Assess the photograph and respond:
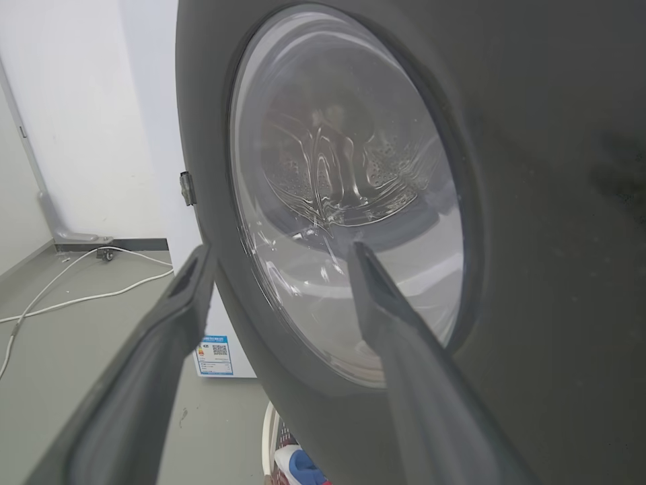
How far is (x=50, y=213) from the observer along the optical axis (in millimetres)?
1068

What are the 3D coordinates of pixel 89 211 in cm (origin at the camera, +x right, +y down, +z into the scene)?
(-84.2, -10.9, 110.2)

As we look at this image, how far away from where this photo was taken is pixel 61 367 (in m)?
0.718

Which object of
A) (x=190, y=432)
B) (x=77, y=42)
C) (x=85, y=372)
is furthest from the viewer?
(x=77, y=42)

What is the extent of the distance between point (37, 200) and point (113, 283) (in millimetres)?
419

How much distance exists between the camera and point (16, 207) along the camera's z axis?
0.941 metres

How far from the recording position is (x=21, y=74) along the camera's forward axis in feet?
2.867

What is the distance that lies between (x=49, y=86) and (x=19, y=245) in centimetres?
51.6

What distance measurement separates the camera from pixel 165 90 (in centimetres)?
40.4

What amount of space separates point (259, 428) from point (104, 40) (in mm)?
1080

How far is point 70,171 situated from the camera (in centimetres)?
102.8

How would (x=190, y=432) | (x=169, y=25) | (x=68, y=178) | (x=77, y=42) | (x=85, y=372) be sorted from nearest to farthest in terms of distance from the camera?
1. (x=169, y=25)
2. (x=190, y=432)
3. (x=85, y=372)
4. (x=77, y=42)
5. (x=68, y=178)

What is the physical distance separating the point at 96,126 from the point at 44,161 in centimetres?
24.7

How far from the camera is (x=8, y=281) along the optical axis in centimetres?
97.4

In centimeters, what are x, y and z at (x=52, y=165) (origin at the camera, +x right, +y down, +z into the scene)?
(-92.1, -26.2, 101.4)

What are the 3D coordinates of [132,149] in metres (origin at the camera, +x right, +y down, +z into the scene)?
(-0.622, -0.302, 1.010)

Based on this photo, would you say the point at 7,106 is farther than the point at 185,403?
Yes

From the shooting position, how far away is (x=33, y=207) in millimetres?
1010

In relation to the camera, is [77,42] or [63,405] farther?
[77,42]

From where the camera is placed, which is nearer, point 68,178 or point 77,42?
point 77,42

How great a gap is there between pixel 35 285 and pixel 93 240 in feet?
0.756

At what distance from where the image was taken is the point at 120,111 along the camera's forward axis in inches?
37.48

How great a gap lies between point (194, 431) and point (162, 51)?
635 mm
